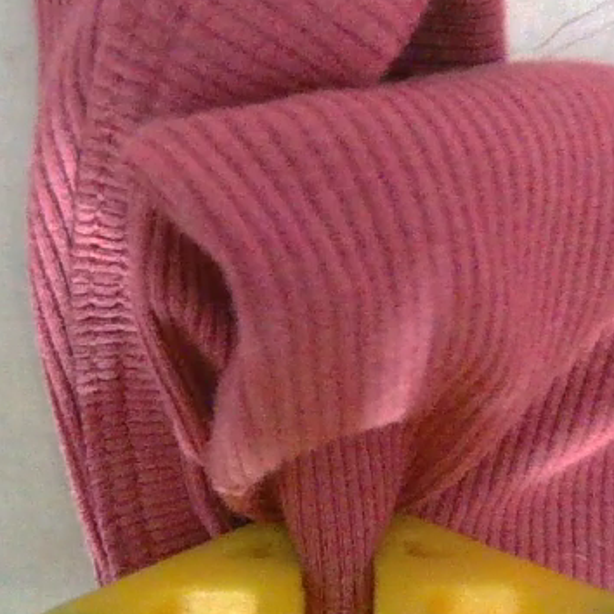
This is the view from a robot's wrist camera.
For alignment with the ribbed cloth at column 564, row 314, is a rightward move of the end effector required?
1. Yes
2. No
1.
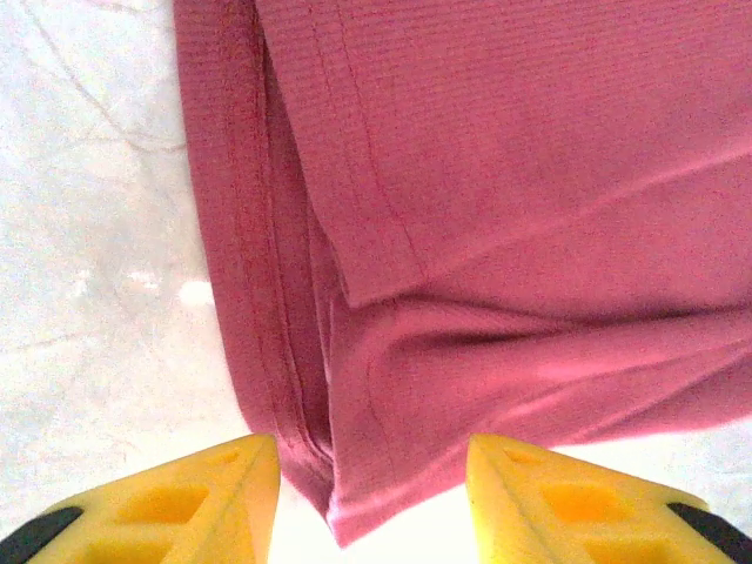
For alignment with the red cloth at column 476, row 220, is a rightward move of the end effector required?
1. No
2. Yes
2.
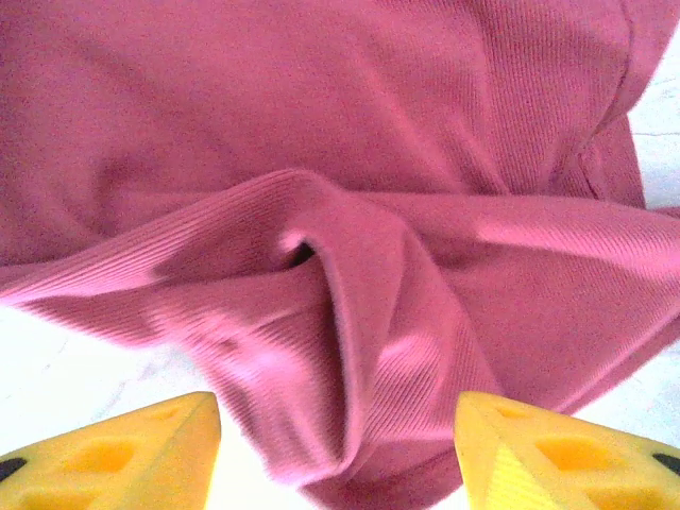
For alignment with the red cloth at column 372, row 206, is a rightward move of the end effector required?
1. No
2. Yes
2.
